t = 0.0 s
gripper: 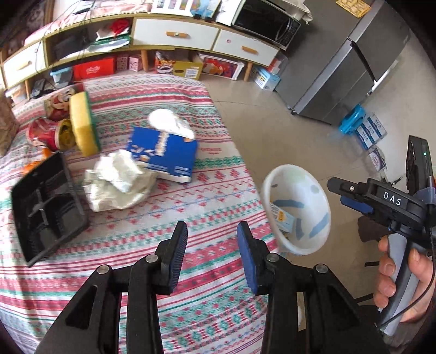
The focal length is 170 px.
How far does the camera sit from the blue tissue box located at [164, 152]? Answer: 20.1 cm
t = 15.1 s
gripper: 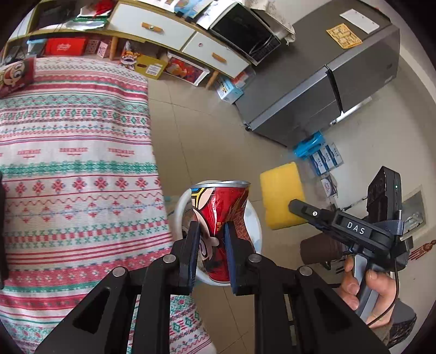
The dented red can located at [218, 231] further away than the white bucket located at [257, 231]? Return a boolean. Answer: false
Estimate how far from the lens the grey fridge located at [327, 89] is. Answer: 88.6 cm
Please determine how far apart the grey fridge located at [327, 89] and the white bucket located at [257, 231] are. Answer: 124.1 cm
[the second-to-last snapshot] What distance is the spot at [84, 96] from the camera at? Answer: 16.1 cm
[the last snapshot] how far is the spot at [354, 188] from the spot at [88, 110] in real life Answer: 332.4 cm
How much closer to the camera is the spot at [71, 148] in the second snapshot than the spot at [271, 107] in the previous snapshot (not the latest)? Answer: 94.3 cm
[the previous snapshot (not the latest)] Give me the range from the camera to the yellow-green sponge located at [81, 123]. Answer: 14.5 cm
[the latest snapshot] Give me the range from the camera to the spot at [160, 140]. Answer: 70.2 cm
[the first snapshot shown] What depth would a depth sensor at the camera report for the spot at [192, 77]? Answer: 88.4 cm
